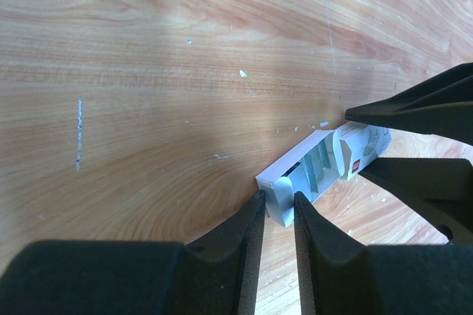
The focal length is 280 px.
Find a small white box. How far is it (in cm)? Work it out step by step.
Position in the image: (307, 170)
Edges: (287, 153), (319, 195)
Size in pixels = sqrt((319 - 287)^2 + (195 - 153)^2) = 53 px
Actual size: about 3.1 cm
Distance = focal length * actual size / size in pixels = 280 * 3.1 / 53 = 16.4 cm
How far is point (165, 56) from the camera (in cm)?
10.7
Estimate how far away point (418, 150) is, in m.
0.311
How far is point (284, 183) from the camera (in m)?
0.145
